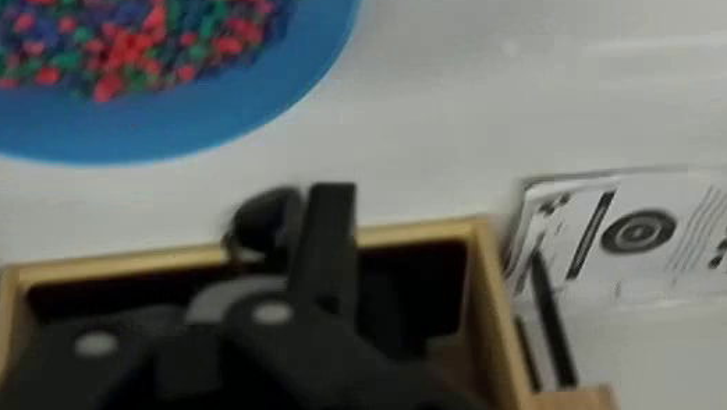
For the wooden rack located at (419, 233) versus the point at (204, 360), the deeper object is the wooden rack located at (419, 233).
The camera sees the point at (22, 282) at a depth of 0.53 meters.
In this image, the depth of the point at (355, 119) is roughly 0.47 meters.
